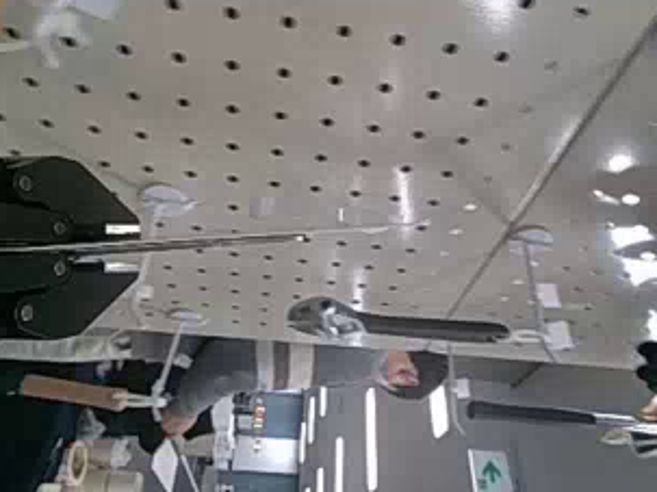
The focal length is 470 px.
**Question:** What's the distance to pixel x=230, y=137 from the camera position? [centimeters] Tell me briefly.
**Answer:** The depth of pixel x=230, y=137 is 30.0 centimeters.

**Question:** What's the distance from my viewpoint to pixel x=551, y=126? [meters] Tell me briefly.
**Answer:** In this image, the depth of pixel x=551, y=126 is roughly 0.289 meters.

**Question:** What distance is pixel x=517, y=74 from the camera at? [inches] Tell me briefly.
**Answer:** Seen from the camera, pixel x=517, y=74 lies at a depth of 10.3 inches.

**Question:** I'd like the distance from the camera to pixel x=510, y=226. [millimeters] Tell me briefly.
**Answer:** Pixel x=510, y=226 has a depth from the camera of 361 millimeters.

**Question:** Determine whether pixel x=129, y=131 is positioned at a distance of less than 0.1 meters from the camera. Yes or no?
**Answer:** No

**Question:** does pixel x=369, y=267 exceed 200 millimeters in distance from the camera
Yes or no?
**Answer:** Yes

